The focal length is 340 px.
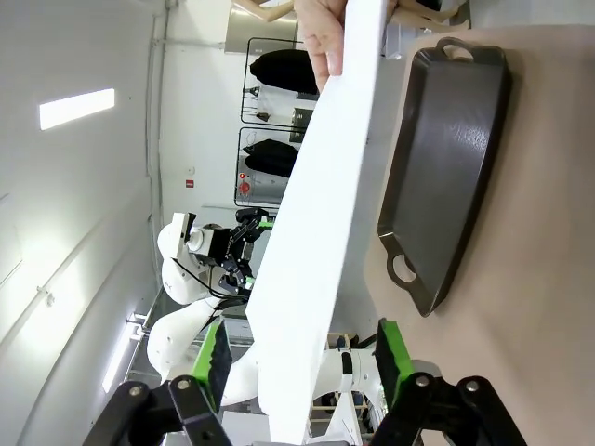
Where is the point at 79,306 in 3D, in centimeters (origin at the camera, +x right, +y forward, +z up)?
(-197.9, 251.4, -66.6)

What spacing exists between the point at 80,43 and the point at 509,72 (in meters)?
2.95

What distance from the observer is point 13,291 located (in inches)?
63.90

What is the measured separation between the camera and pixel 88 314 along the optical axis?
268.2 cm

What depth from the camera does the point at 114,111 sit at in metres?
2.82

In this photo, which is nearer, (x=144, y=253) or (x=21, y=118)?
(x=21, y=118)

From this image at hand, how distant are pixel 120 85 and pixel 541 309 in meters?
3.62

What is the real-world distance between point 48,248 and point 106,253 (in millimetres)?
970

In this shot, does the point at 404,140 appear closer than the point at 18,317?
Yes

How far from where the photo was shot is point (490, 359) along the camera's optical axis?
0.34 m

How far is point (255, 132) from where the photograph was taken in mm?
3898

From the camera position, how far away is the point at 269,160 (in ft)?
12.89

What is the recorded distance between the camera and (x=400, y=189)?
64.3cm

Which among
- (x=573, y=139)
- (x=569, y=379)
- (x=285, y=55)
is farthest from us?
(x=285, y=55)

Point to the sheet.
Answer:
(322, 232)

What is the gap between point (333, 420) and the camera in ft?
4.08

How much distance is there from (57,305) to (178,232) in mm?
2428

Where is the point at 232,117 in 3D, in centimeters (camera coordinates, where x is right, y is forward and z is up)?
(-79.7, 379.9, 136.8)
